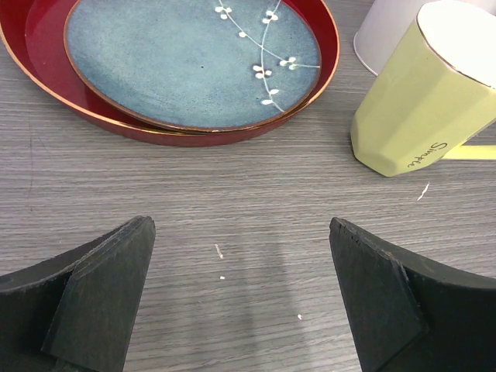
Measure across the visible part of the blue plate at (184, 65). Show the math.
Real size ≈ 19.4 cm
Edge pixels: (73, 65), (319, 65)
Size in the image = 319 - 73 = 246 px
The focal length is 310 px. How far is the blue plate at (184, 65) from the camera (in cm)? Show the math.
Depth = focal length × real size / size in the image = 310 × 19.4 / 246 = 24.4 cm
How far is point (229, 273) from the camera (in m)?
0.198
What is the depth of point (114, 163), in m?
0.221
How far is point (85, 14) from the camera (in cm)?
24.9
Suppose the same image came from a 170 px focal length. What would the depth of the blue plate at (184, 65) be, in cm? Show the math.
Depth = focal length × real size / size in the image = 170 × 19.4 / 246 = 13.4 cm
